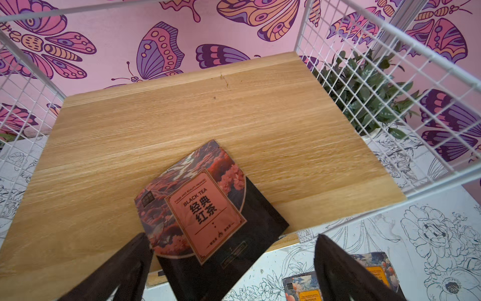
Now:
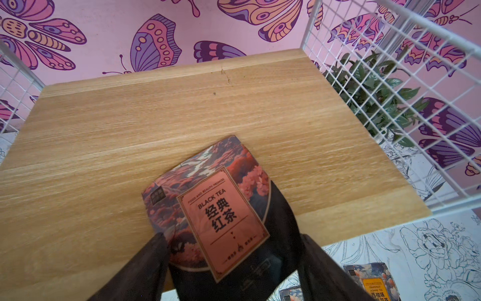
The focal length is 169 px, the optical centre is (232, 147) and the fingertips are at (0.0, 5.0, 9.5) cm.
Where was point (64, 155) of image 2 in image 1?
[87, 157]
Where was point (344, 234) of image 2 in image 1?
[327, 217]
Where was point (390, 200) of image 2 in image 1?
[370, 188]
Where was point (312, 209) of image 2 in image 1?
[300, 197]
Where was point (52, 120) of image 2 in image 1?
[75, 126]
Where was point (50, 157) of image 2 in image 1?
[75, 158]
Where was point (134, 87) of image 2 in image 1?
[143, 95]
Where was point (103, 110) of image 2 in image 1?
[117, 116]
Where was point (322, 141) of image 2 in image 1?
[311, 137]
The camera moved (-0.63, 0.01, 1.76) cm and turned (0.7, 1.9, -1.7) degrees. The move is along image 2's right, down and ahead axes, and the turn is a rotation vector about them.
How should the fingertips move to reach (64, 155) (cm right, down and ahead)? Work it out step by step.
Match in image 1: (87, 157)
Lens distortion: small
With the camera's turn undone = (87, 157) rotated by (-0.7, -1.9, 1.7) degrees = (77, 155)
Parallax in x = 77 − 64 = 13 px
Pixels from centre = 77 − 232 = -155 px
Depth = (focal length × move right − pixels from centre × move ahead) / parallax = (169 × (-0.63) − (-155) × 1.76) / 13 = (-106.47 − (-272.8)) / 13 = 166.33 / 13 = 12.8 cm
Right of the camera = (x − centre x) × depth / focal length = (64 − 232) × 12.8 / 169 = -12.7 cm
Down from the camera = (y − centre y) × depth / focal length = (155 − 147) × 12.8 / 169 = 0.6 cm
Offset = (right, down, depth) − fingertips = (-12.7, 0.6, 12.8) − (0.0, 5.0, 9.5) = (-12.7, -4.4, 3.3) cm
Between the fingers? no
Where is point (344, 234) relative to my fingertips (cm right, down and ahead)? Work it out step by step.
Match in image 1: (327, 217)
Lens distortion: small
With the camera's turn undone = (327, 217) rotated by (-0.7, -1.9, 1.7) degrees = (318, 221)
Parallax in x = 318 − 344 = -26 px
Pixels from centre = 318 − 232 = 86 px
Depth = (focal length × move right − pixels from centre × move ahead) / parallax = (169 × (-0.63) − 86 × 1.76) / (-26) = (-106.47 − 151.36) / (-26) = -257.83 / (-26) = 9.9 cm
Right of the camera ≈ 6.6 cm
Down from the camera ≈ 4.8 cm
Offset = (right, down, depth) − fingertips = (6.6, 4.8, 9.9) − (0.0, 5.0, 9.5) = (6.6, -0.2, 0.4) cm
Between the fingers? no
